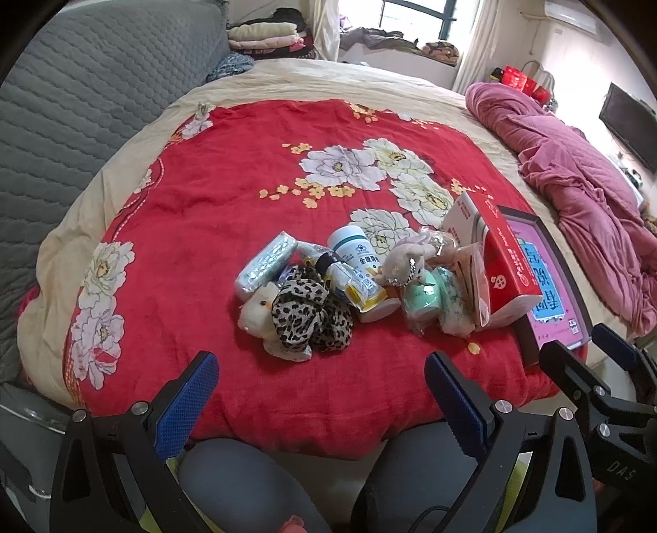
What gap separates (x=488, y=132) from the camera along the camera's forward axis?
2.669 feet

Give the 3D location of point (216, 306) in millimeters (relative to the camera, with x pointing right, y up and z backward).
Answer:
(-117, -28, -258)

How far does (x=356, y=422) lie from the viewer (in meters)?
0.218

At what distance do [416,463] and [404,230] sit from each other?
306mm

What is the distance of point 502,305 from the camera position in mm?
238

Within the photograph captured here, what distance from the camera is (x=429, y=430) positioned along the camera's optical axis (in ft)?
0.746

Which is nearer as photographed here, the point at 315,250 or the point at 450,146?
the point at 315,250

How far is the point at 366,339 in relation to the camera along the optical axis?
0.259 m

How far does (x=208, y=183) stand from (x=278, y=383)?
34.1cm

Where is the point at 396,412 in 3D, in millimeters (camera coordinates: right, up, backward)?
(73, -133, -223)

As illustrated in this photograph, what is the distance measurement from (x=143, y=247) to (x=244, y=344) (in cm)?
21.2

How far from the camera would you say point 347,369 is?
240mm

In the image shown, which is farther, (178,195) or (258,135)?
(258,135)

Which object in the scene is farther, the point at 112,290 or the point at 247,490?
the point at 112,290

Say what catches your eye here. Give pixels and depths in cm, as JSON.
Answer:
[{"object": "bed", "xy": [288, 78], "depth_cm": 84.4}, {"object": "leopard scrunchie", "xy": [306, 314], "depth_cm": 21.4}, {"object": "white plush", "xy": [257, 310], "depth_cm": 22.5}, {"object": "silver pack", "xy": [265, 265], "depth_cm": 24.0}, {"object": "bottle", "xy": [359, 263], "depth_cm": 27.2}]

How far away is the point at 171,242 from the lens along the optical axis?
11.81 inches

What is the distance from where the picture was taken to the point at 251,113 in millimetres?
537

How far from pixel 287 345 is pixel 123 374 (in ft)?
0.625
